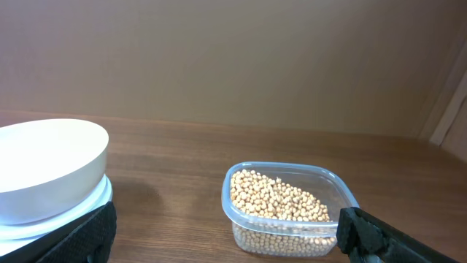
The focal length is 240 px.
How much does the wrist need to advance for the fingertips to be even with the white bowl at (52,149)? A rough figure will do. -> 0.23 metres
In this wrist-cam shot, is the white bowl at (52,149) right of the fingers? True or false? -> False
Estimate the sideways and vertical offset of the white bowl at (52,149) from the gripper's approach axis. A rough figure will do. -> Left: 0.27 metres, down: 0.10 metres
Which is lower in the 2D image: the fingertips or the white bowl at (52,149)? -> The fingertips
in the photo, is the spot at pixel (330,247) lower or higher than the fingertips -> Lower
